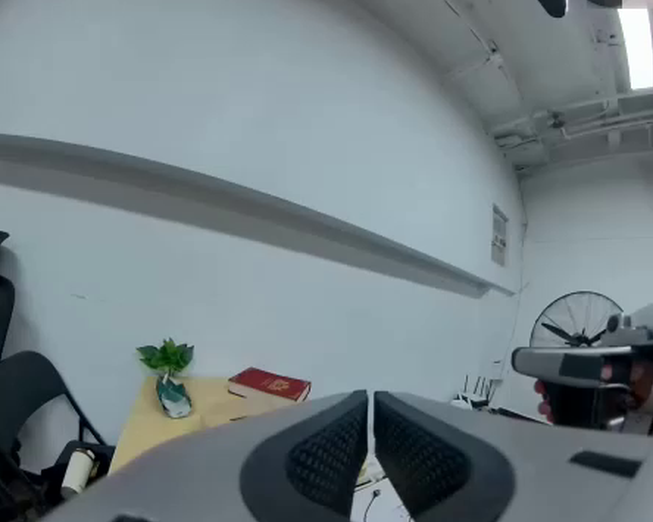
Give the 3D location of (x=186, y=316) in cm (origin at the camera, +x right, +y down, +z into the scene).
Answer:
(-57.2, 21.2, 83.4)

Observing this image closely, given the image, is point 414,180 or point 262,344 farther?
point 414,180

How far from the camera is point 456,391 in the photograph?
1.64 m

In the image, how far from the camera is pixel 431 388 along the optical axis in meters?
1.47

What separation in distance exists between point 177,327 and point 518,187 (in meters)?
3.71

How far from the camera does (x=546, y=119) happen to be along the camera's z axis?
1.39 m

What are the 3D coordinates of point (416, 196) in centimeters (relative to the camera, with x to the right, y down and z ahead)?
(52.9, -39.9, 123.6)

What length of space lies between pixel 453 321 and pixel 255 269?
1586mm

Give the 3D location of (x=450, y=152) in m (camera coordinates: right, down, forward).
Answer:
(0.918, -0.867, 1.458)

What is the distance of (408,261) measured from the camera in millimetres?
1393

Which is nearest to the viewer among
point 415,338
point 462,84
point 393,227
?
point 393,227

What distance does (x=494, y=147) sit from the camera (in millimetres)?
1939

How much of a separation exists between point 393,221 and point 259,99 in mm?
849

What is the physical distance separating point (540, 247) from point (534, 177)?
107.8 centimetres

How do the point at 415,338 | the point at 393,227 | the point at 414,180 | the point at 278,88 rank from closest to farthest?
the point at 278,88 → the point at 393,227 → the point at 414,180 → the point at 415,338

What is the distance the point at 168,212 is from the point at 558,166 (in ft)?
12.96

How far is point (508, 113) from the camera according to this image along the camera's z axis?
63.54 inches

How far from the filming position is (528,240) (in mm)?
2120

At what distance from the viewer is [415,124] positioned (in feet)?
4.20

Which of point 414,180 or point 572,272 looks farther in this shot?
point 572,272

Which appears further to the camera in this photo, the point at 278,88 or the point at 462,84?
the point at 462,84

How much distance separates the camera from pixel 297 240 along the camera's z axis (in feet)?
3.50

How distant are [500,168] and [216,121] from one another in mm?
2712
